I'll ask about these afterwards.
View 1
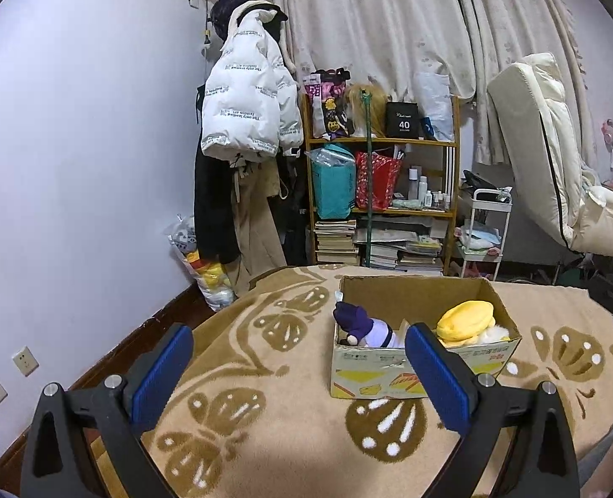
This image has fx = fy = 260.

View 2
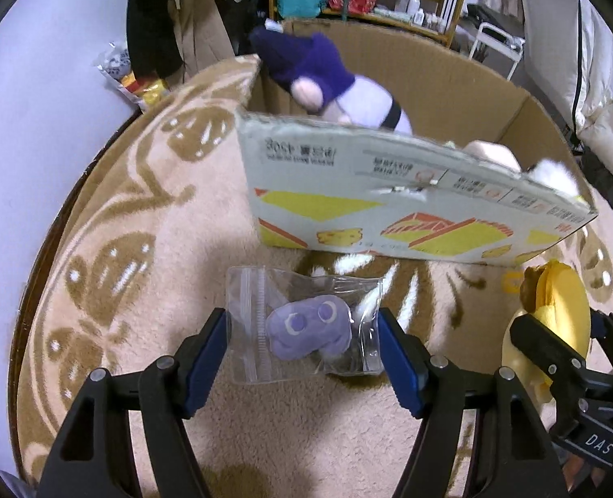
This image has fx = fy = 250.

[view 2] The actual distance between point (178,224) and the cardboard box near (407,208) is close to 17.1 centimetres.
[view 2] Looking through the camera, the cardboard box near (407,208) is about 11.5 centimetres away.
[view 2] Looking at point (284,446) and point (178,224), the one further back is point (178,224).
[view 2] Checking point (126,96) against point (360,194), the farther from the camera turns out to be point (126,96).
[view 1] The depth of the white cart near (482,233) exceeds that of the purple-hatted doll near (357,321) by 70.3 centimetres.
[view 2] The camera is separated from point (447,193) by 10.0 centimetres.
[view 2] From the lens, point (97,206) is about 20.6 centimetres away.
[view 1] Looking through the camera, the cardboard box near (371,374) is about 27.3 centimetres away.
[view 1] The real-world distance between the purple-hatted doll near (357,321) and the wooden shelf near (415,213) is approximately 96.5 centimetres.
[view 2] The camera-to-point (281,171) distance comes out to 9.8 centimetres.
